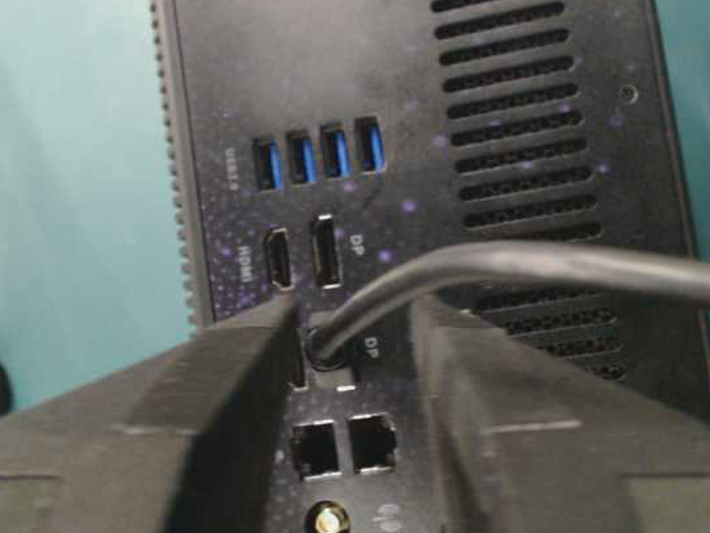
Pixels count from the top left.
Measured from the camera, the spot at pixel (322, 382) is 186 mm away.
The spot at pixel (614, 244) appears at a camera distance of 180 mm.
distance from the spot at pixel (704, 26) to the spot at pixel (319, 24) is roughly 211 mm
